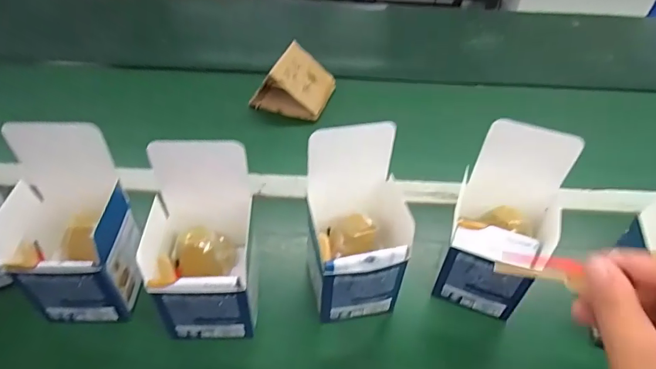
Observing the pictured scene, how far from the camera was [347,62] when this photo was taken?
0.920 meters

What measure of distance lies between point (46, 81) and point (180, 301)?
2.421 feet

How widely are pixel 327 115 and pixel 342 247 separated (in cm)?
53.2

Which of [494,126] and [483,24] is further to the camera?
[483,24]

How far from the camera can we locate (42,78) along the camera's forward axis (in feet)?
2.831

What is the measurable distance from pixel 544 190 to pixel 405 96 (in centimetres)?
56.0

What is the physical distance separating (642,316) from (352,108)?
74.2 cm

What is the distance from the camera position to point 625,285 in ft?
0.772

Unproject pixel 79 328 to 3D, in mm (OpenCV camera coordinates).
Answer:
(-254, 147, 436)

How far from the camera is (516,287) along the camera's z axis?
404mm

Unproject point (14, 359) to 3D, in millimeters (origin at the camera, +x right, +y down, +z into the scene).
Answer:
(-325, 181, 442)

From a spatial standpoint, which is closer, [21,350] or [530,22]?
[21,350]

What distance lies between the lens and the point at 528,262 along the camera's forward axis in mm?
410

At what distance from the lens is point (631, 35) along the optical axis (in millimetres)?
908

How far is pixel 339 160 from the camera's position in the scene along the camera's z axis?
39.1cm

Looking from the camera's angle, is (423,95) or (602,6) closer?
(423,95)

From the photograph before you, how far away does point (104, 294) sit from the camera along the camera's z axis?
0.397 m

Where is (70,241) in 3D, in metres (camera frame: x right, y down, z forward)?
(-0.246, 0.054, 0.408)

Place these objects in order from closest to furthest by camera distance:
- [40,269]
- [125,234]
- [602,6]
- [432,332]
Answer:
1. [40,269]
2. [125,234]
3. [432,332]
4. [602,6]

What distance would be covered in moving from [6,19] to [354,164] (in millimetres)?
733

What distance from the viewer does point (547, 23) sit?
2.955 feet

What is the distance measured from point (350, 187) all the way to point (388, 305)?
0.133 metres

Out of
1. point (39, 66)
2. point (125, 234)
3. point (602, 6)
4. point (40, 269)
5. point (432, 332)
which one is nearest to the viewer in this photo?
point (40, 269)
